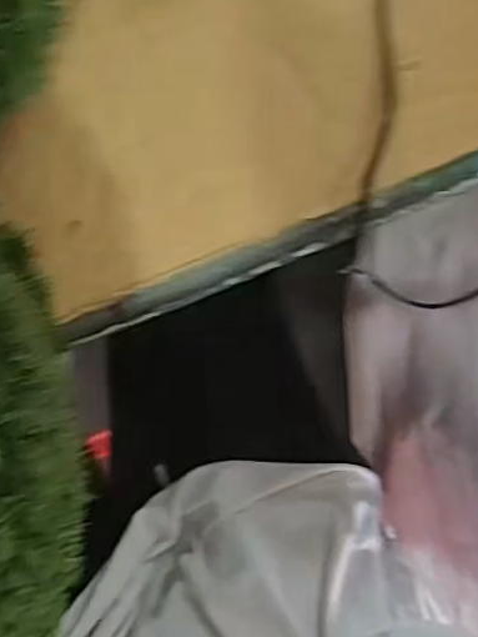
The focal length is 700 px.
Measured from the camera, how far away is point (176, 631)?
0.441 meters

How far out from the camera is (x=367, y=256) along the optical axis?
0.920 m

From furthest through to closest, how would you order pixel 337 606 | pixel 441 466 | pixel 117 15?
pixel 441 466
pixel 337 606
pixel 117 15

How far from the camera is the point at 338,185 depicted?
0.359 meters

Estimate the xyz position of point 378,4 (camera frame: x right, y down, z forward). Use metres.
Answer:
(0.071, -0.164, 0.374)

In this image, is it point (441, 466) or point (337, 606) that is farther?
point (441, 466)

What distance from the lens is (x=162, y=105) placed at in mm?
357

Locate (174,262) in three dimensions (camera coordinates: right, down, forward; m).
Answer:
(-0.034, -0.028, 0.351)

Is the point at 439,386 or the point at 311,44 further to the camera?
the point at 439,386

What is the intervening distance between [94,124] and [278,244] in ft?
0.365

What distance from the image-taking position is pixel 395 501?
79.7 centimetres

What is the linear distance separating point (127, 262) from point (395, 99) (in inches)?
6.35

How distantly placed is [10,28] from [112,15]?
9.4cm

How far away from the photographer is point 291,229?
1.177 feet

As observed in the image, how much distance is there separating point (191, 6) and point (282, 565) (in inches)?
13.23

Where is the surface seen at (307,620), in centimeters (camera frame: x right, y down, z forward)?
(4.0, 18.5, 43.7)

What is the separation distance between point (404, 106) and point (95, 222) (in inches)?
6.75

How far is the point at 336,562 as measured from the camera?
45.9cm

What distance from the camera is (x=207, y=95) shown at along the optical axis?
0.362 meters

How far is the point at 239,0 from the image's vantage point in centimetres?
36.5

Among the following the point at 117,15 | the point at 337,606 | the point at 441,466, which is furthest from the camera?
the point at 441,466

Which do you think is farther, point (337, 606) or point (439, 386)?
point (439, 386)

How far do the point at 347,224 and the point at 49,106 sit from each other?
0.161m
